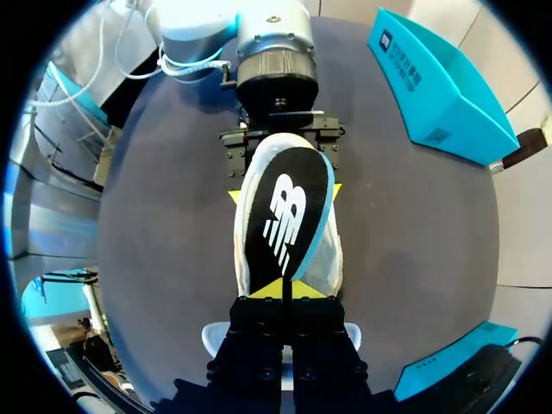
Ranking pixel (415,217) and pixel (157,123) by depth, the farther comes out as pixel (157,123).
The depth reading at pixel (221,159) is 251 millimetres.
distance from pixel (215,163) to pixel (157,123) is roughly 198 millimetres
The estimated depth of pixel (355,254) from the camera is 224 millimetres.
